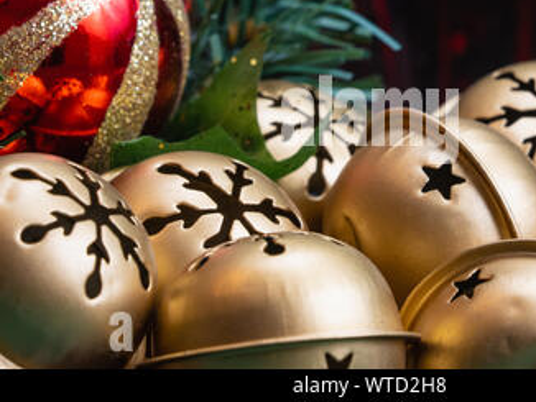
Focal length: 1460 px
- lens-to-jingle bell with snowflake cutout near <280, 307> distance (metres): 0.212
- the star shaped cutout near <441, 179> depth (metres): 0.242
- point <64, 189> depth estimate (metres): 0.222
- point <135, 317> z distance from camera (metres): 0.220
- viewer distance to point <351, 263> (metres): 0.221
